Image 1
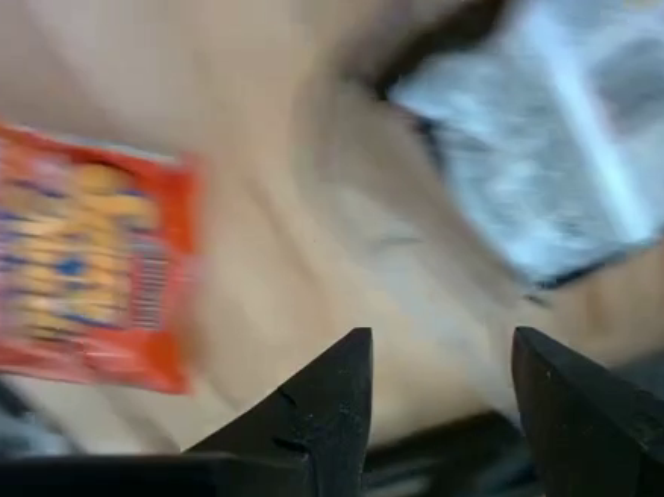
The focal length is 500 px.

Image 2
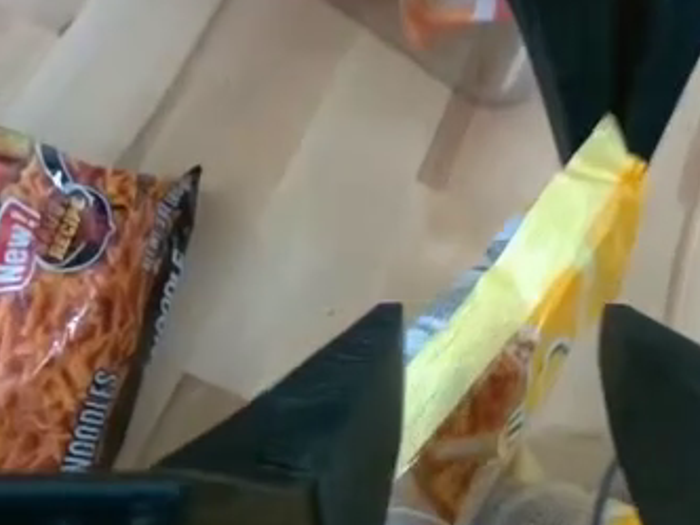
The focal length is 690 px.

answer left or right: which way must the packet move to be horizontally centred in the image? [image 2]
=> Left.
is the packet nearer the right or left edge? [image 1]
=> Left.
